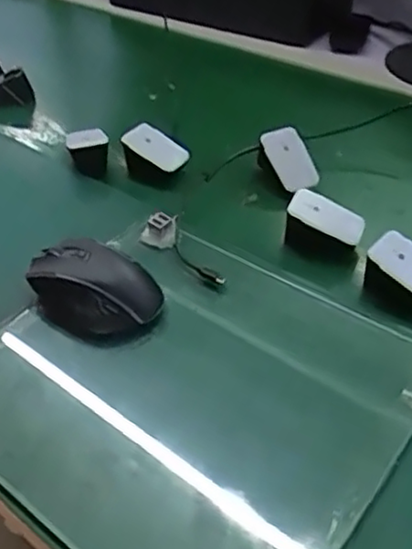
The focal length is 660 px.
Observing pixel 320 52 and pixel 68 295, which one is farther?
pixel 320 52

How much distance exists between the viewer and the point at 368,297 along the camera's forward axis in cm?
57.8

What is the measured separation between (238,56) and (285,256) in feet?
1.67

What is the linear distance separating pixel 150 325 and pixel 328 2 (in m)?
0.80

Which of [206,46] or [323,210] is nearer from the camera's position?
[323,210]

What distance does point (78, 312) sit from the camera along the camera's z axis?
51.3 centimetres

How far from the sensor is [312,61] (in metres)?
0.97

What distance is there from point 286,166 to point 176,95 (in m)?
0.41

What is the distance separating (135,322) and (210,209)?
20.4 centimetres

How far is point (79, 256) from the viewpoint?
0.53 meters

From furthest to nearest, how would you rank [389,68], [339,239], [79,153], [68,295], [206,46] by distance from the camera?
[206,46], [389,68], [79,153], [339,239], [68,295]

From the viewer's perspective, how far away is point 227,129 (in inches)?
39.37

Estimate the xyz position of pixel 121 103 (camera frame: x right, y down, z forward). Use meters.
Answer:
(-0.150, -0.307, 1.161)

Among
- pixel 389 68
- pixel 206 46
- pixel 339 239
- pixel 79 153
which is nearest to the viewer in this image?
pixel 339 239

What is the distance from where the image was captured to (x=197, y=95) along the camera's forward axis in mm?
1030

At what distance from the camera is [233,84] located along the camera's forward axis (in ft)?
3.31

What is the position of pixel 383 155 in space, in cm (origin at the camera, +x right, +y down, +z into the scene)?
(19.6, -13.2, 73.9)

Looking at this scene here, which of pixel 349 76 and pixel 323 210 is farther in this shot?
pixel 349 76

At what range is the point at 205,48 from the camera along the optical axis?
1.05 meters

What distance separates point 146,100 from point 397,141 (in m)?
0.50

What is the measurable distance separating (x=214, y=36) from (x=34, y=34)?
47.6cm

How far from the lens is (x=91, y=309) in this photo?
1.675 feet

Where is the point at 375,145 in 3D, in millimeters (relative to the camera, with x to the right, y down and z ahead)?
(188, -144, 739)
